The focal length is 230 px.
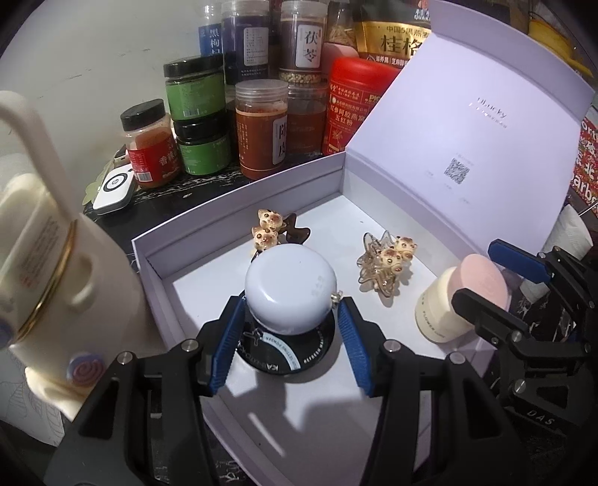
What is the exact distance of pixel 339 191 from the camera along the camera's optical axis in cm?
26.6

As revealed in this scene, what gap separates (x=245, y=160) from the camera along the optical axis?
0.265 m

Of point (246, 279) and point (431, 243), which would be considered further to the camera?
point (431, 243)

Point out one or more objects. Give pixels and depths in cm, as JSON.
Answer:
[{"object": "white box", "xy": [262, 419], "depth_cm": 11.9}, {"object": "pale lavender cap", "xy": [290, 292], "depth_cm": 11.0}]

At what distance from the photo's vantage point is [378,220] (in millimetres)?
236

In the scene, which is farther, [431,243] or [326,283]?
[431,243]

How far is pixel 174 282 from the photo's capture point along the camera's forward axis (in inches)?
7.10

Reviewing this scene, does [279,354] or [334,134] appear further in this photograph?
[334,134]

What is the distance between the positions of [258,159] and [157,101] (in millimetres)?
154

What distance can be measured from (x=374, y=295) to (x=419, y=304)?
42 millimetres

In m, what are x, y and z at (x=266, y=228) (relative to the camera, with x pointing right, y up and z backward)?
(-0.020, 0.008, -0.177)

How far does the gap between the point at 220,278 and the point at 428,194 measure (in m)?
0.199

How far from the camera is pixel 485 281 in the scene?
113 mm

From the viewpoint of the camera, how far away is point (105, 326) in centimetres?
7.0

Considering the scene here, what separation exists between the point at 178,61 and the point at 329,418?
36.9 cm

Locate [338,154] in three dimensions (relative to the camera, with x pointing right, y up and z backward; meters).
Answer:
(0.048, 0.088, -0.225)

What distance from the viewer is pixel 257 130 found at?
0.230 metres

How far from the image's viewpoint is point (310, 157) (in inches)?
12.25
